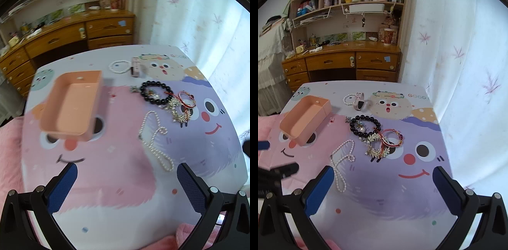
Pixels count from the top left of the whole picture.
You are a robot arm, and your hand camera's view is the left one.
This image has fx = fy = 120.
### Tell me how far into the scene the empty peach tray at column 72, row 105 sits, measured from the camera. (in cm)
28.8 cm

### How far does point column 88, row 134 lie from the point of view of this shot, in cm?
23.1 cm

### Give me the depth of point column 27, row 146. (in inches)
9.4 in

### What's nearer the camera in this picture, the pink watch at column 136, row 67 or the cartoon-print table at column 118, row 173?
The cartoon-print table

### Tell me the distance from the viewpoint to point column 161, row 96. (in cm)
30.9 cm

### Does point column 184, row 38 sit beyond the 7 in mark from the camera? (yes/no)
Yes

